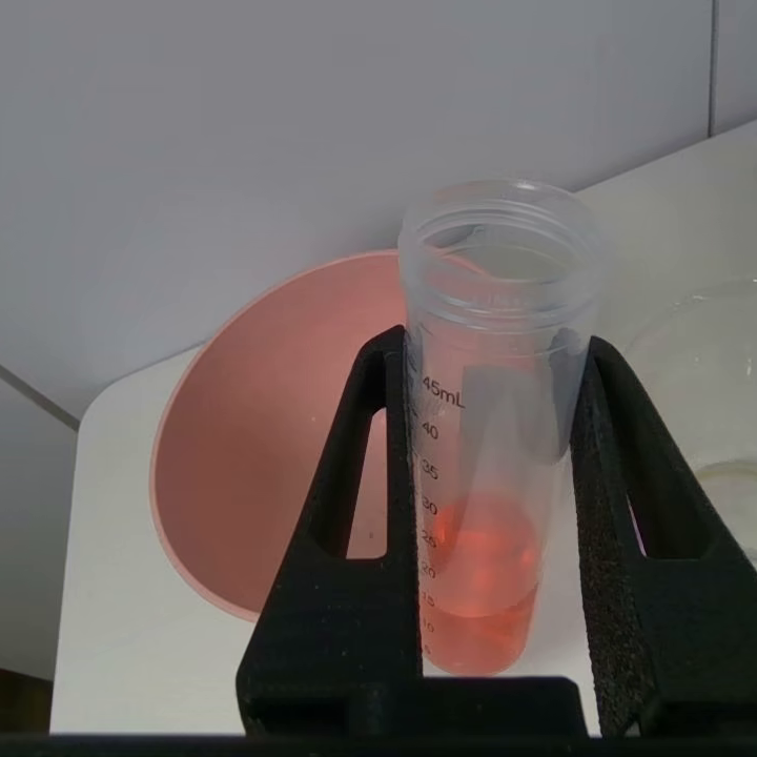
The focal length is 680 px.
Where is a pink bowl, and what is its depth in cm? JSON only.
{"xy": [252, 403], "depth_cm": 29.4}
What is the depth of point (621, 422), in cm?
10.8
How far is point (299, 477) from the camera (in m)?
0.302
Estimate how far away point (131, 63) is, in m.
0.263
